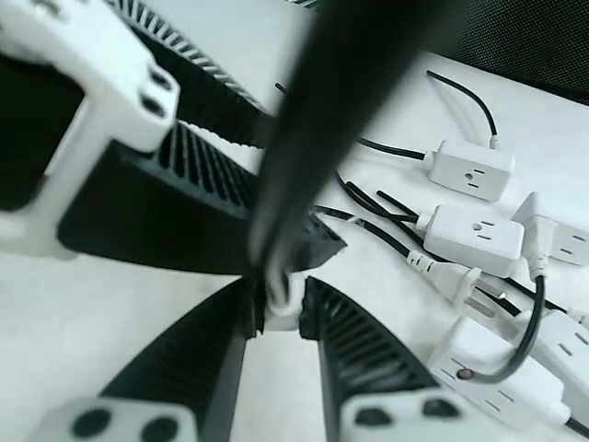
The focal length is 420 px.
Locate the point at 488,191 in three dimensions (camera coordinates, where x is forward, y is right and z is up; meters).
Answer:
(0.287, 0.136, 0.016)

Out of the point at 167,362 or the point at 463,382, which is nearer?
the point at 167,362

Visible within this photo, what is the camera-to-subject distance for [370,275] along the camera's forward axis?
243 millimetres

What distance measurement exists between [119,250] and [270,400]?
0.472 feet

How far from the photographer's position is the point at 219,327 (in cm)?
10.3

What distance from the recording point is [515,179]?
12.17 inches

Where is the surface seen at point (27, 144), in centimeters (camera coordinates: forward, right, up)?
(6.4, -4.0, 1.1)

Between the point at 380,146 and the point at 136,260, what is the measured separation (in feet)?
0.846

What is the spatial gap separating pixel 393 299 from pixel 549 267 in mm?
102

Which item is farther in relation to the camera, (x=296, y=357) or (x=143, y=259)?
(x=296, y=357)

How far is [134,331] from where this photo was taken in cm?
21.7

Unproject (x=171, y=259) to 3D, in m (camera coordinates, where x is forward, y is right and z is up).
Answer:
(0.086, -0.024, -0.009)

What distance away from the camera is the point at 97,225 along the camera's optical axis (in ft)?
0.237

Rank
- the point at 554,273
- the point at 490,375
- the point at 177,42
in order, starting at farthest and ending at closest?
the point at 554,273 → the point at 490,375 → the point at 177,42

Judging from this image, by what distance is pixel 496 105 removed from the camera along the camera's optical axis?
1.240 ft

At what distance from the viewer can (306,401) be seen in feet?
0.639

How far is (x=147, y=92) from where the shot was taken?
0.217 ft

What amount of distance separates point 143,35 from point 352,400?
8.8 centimetres

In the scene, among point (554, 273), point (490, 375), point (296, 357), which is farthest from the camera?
point (554, 273)

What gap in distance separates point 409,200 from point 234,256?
214 millimetres

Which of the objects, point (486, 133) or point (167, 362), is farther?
point (486, 133)

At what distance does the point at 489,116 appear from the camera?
333 millimetres

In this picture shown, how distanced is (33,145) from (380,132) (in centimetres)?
31.1
